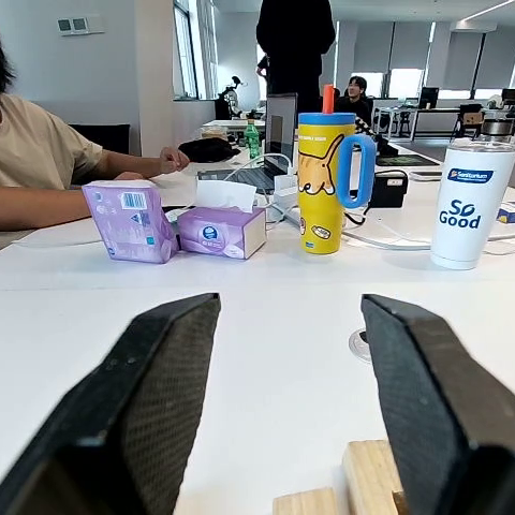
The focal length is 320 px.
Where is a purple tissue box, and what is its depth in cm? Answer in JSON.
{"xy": [231, 233], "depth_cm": 45.3}
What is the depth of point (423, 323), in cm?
7.0
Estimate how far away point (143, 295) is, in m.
0.389
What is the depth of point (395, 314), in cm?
7.4
